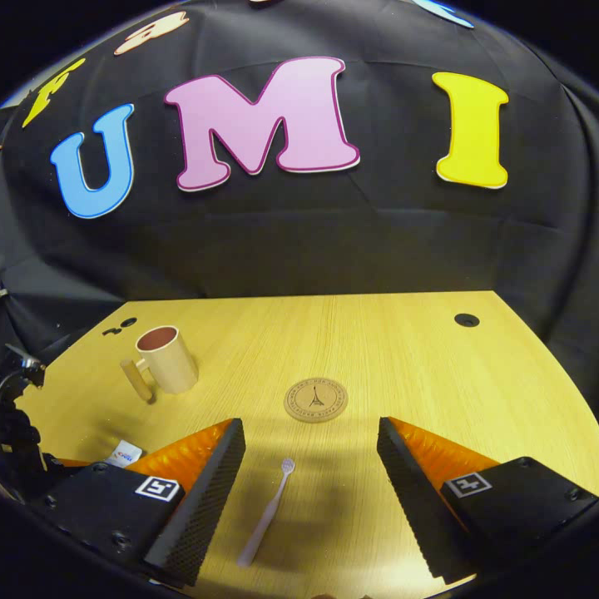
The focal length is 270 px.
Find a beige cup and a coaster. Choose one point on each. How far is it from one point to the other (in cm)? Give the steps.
Beige cup: pixel (166, 360), depth ≈ 35.1 cm
Coaster: pixel (314, 402), depth ≈ 34.4 cm
Difference in the image plane ≈ 22.1 cm
Depth difference = 35.1 - 34.4 = 0.7 cm
Distance = sqrt(difference in the image plane^2 + depth difference^2) = sqrt(22.1^2 + 0.7^2) = 22.1 cm
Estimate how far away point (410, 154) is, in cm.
39.5
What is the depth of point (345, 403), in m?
0.336
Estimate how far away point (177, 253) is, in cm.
58.6
